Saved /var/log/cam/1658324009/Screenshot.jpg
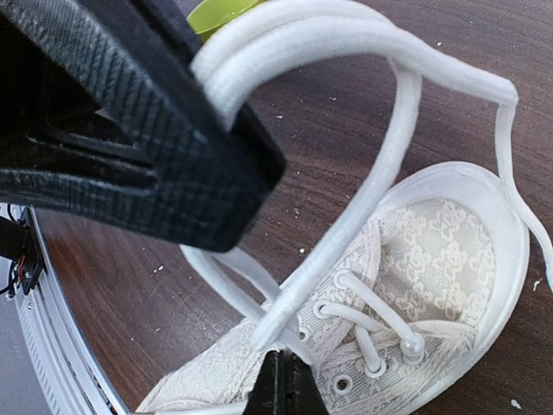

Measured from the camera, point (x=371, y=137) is 198 millimeters away.
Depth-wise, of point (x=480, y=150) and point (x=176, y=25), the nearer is point (x=176, y=25).
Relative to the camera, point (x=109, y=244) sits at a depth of 269 millimeters.
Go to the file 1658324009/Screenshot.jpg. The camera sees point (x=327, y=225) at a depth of 186 millimeters.
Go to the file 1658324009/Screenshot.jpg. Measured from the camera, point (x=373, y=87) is 213 millimeters away.
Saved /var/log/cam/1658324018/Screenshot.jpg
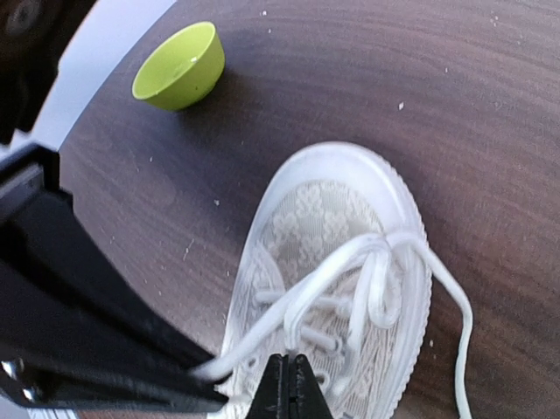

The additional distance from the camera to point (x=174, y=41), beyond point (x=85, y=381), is 235 millimeters.
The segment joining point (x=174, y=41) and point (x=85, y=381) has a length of 351 millimeters.
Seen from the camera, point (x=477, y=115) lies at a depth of 168 millimeters.
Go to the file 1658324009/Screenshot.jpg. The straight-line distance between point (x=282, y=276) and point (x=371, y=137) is 113 millimeters.
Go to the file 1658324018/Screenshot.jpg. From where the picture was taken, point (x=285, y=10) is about 313 millimeters away.
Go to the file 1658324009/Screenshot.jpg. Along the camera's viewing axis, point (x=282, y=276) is 184 millimeters out.
